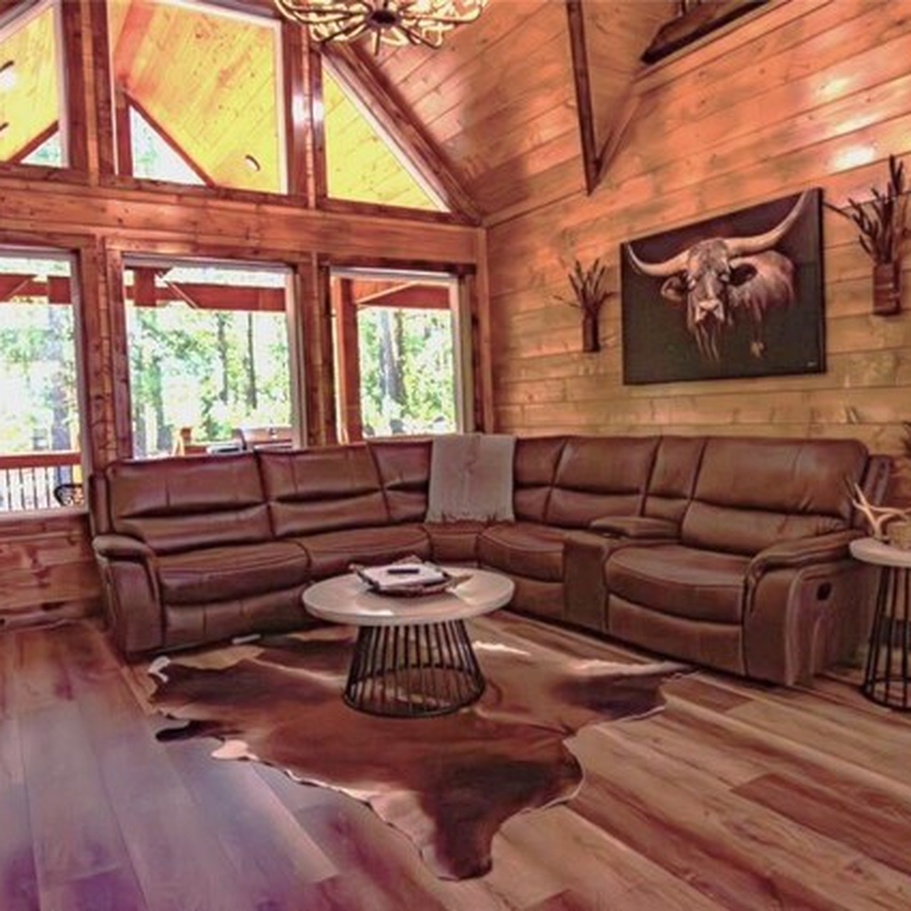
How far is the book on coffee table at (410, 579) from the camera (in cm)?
311.9
